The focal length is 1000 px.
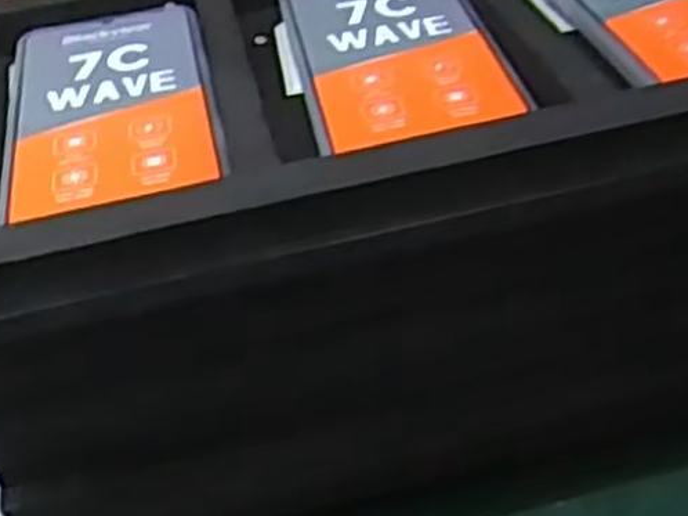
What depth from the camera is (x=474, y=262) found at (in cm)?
34.4

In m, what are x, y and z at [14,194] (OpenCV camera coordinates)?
(-0.112, -0.022, 0.345)

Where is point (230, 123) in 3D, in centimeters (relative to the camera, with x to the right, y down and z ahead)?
(-4.0, -4.7, 35.1)

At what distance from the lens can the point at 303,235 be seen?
1.037 feet

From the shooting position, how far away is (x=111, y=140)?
0.368 meters

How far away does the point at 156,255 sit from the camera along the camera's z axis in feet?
1.013

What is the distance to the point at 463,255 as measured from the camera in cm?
34.1

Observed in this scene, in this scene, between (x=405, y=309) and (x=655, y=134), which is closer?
(x=655, y=134)

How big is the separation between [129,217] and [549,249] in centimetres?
14.5

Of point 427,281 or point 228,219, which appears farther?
point 427,281

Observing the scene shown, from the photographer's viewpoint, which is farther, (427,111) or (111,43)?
(111,43)

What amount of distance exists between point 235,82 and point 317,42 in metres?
0.052

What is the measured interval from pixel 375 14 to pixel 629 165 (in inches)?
5.70

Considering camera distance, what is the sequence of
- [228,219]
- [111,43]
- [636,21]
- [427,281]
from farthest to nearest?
[111,43]
[636,21]
[427,281]
[228,219]

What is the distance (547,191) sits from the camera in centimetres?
32.7

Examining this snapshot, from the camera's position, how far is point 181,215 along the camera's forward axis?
0.308 meters

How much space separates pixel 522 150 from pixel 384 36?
11.7 cm

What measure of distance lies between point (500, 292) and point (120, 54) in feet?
0.620

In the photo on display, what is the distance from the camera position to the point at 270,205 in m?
0.308

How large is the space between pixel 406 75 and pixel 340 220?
0.088m

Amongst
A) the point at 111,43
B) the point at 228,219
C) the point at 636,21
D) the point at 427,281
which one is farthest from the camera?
the point at 111,43

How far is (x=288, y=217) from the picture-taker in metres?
0.312

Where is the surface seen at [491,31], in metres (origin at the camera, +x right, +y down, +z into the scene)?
(0.059, -0.091, 0.399)
